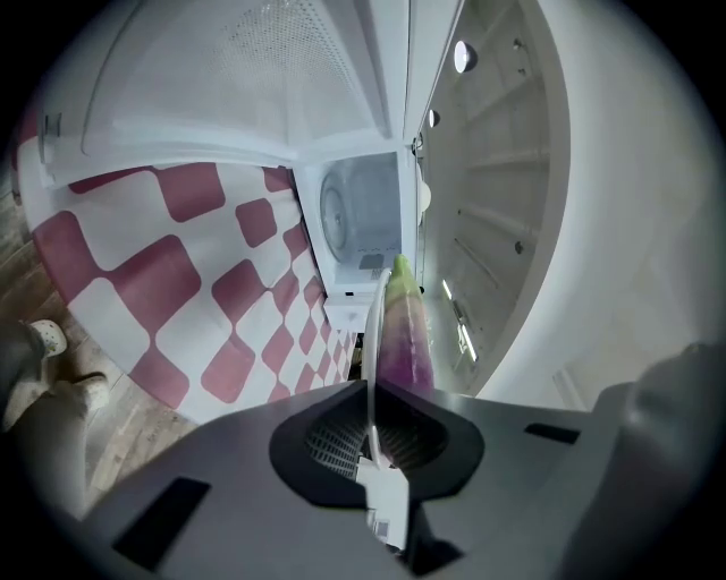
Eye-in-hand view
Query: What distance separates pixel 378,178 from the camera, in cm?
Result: about 48.2 cm
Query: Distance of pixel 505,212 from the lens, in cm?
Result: about 258.4 cm
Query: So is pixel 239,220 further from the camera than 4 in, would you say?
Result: yes
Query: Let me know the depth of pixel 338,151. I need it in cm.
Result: about 24.5 cm
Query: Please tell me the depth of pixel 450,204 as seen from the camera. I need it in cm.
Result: about 443.3 cm
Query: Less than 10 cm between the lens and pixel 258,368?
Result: no
